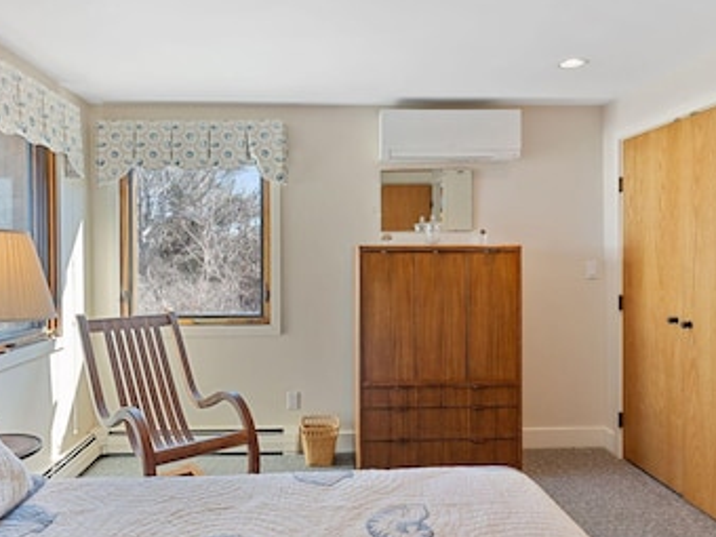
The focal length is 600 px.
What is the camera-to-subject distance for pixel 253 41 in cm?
278

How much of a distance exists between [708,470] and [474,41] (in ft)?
7.99

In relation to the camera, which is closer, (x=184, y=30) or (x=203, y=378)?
(x=184, y=30)

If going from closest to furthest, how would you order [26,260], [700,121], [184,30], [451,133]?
[26,260] < [184,30] < [700,121] < [451,133]

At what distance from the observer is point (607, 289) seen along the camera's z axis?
4.10 m

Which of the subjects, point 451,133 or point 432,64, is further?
point 451,133

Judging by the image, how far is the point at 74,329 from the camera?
3667 mm

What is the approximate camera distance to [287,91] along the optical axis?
11.9 feet

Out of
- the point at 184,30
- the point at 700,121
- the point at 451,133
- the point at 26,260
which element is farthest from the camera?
the point at 451,133

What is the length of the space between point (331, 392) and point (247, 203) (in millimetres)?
1397

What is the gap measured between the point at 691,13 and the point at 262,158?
2.44 metres

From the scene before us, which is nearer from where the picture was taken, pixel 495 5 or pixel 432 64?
pixel 495 5

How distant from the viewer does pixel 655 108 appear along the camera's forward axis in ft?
11.6

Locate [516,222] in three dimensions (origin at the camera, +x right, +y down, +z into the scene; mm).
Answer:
(1070, -314, 4131)

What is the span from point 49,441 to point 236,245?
161 centimetres

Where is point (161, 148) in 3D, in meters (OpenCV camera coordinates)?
(-1.27, -0.77, 3.84)

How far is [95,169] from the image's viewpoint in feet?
12.8

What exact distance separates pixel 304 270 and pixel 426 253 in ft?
3.06

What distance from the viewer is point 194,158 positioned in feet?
12.6

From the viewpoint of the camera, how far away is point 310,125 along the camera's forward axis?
4007 mm

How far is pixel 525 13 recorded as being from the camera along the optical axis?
2.55 meters

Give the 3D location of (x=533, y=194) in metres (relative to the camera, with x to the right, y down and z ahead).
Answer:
(1.19, -0.50, 4.14)

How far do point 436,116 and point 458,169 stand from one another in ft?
1.32
